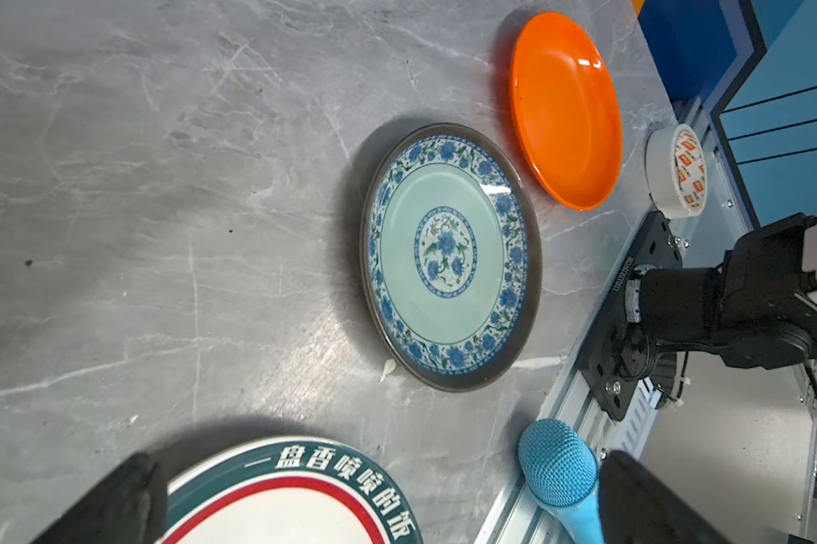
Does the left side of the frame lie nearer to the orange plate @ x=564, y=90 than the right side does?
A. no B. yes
A.
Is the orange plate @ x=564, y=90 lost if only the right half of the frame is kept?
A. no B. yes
A.
